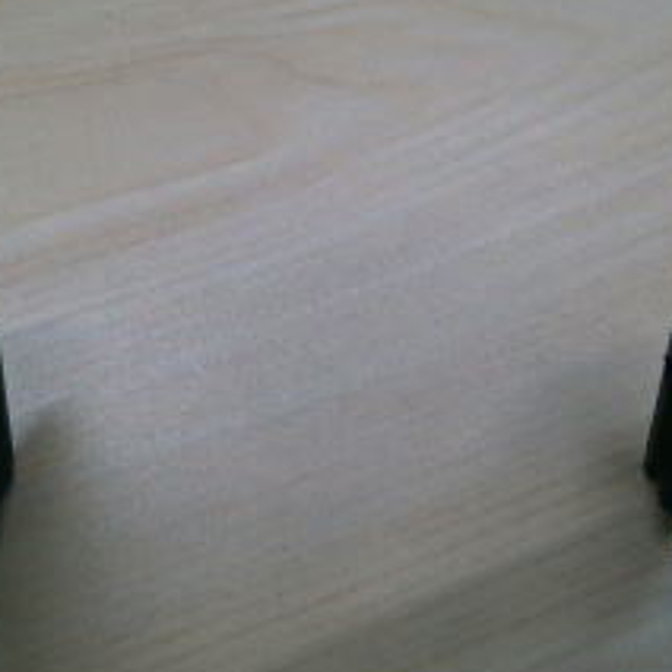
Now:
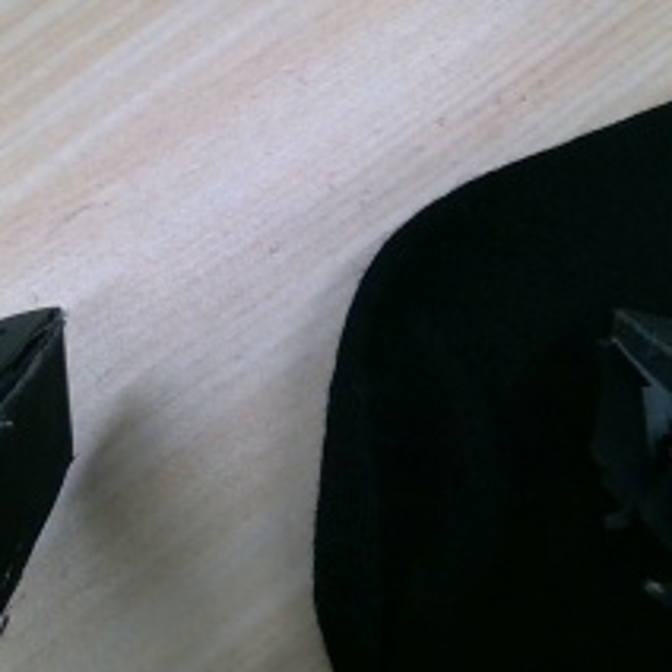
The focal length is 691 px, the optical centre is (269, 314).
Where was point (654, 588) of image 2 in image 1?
on the gripper
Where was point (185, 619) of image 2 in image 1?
out of view
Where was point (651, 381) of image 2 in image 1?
on the gripper
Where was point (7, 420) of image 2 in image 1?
on the gripper
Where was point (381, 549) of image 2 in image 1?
out of view
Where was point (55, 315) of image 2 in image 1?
on the gripper
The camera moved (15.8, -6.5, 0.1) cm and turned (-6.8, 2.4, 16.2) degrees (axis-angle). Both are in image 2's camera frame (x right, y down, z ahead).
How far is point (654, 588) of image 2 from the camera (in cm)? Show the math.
Match in image 1: it moves with the camera, so can't triangulate
Depth by eye ~ 8.1 cm
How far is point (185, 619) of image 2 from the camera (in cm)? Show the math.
Match in image 1: out of view, so can't triangulate
Depth by eye ~ 10.0 cm
